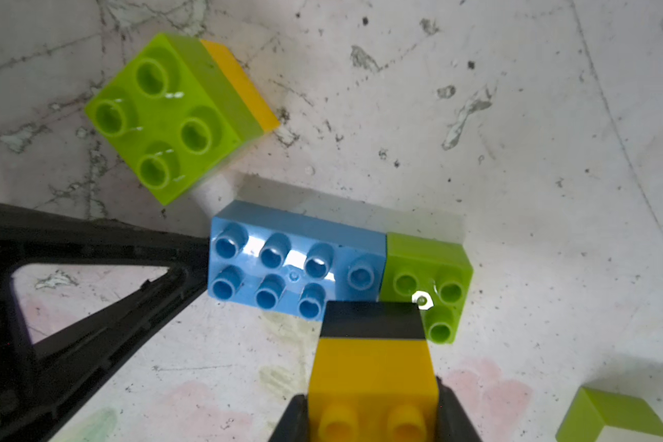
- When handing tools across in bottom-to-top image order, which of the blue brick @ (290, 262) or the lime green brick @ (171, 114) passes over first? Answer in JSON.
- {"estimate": "the blue brick"}
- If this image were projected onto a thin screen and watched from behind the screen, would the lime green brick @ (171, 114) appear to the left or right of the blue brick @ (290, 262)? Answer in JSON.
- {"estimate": "right"}
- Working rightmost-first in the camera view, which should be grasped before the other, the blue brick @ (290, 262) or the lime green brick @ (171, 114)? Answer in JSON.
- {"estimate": "the blue brick"}
